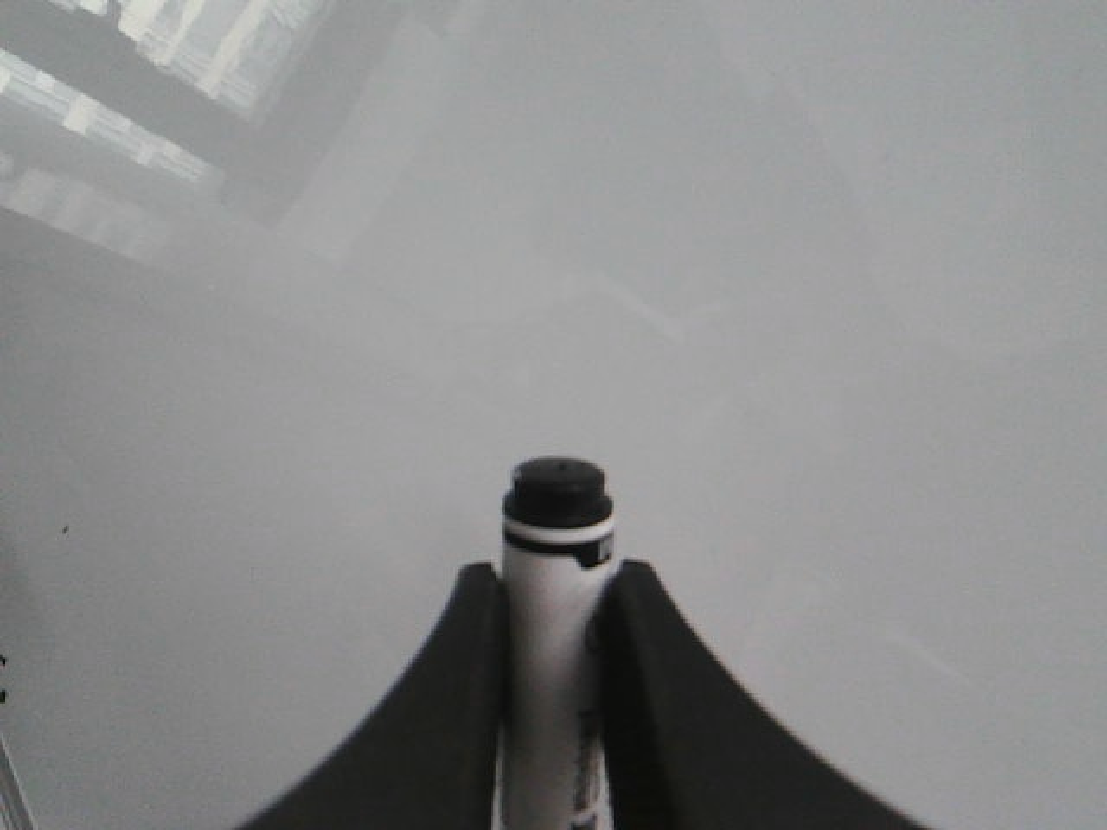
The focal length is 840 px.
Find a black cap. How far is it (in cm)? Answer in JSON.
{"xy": [556, 491], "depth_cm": 11.0}
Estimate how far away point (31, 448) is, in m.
0.305
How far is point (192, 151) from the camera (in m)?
0.303
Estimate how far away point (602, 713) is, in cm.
10.8
